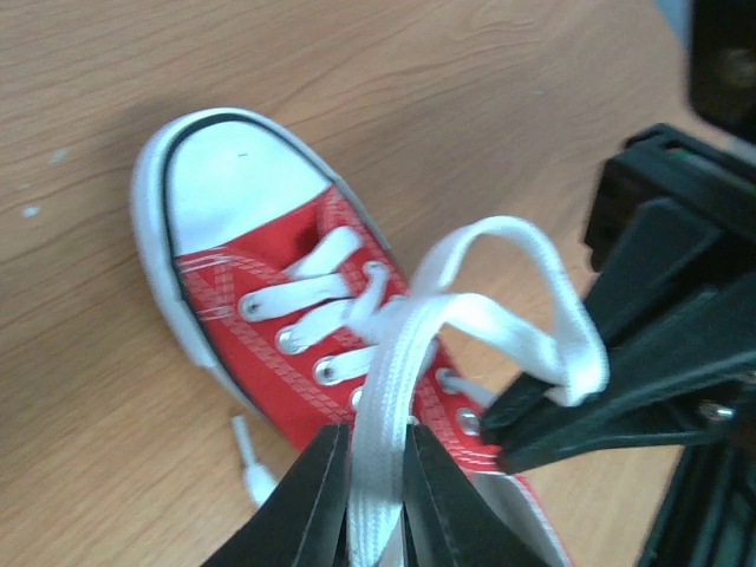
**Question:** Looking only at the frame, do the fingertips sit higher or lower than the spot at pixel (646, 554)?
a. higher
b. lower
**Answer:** a

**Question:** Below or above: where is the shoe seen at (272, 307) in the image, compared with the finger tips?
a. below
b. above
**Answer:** b

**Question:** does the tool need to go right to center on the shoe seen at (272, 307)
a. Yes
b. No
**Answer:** b

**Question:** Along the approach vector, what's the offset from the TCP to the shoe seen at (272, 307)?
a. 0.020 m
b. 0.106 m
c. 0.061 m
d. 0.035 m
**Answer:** c

